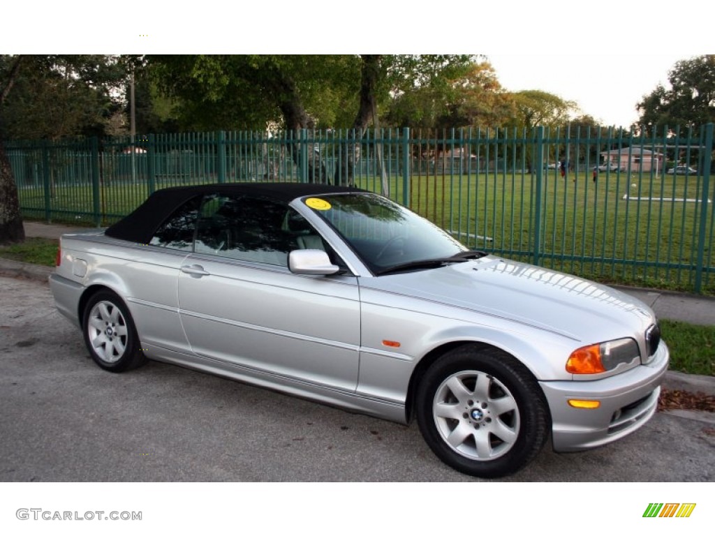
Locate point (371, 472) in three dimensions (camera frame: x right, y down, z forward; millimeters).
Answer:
(76, 1142, 3664)

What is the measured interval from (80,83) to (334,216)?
952 inches

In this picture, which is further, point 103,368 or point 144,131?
point 144,131

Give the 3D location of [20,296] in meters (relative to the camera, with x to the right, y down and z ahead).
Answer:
(-4.26, 0.37, 8.29)

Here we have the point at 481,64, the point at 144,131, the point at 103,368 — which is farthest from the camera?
the point at 481,64

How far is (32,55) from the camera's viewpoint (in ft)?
51.0

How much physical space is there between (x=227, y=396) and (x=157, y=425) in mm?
685

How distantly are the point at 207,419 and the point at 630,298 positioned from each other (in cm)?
293

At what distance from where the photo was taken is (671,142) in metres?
8.16

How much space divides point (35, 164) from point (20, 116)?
12.4m

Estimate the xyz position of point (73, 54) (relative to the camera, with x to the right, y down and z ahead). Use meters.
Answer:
(-6.95, -5.24, 16.05)

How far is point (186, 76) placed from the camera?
15328mm

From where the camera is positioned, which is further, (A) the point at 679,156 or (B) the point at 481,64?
(B) the point at 481,64

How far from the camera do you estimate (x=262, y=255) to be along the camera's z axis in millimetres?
4461

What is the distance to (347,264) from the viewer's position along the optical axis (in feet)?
13.3

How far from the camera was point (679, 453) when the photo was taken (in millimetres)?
3980

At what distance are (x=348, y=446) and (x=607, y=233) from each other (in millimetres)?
12584

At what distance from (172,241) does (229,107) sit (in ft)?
42.0

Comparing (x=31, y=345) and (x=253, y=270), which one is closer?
(x=253, y=270)

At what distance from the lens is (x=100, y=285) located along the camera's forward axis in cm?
520

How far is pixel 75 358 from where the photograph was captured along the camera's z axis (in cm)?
570

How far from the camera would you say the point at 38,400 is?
4.68m

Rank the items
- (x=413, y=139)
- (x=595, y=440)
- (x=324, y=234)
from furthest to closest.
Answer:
(x=413, y=139)
(x=324, y=234)
(x=595, y=440)
